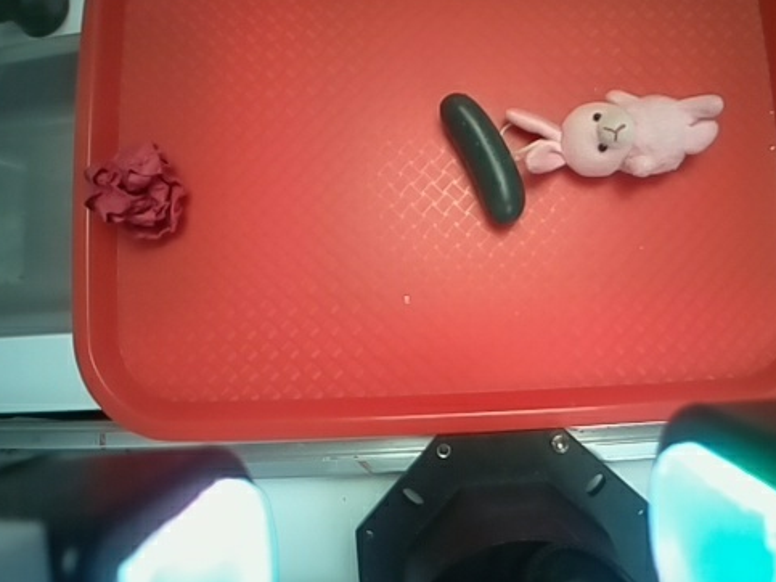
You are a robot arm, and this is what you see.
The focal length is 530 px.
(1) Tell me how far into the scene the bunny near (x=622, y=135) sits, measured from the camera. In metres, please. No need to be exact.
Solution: 0.26 metres from the camera.
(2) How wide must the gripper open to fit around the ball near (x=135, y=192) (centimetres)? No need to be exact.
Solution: My estimate is 5 centimetres.
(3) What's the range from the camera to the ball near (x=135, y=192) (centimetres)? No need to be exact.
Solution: Around 28 centimetres.
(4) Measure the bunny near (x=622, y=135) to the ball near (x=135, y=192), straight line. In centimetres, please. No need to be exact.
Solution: About 26 centimetres apart.
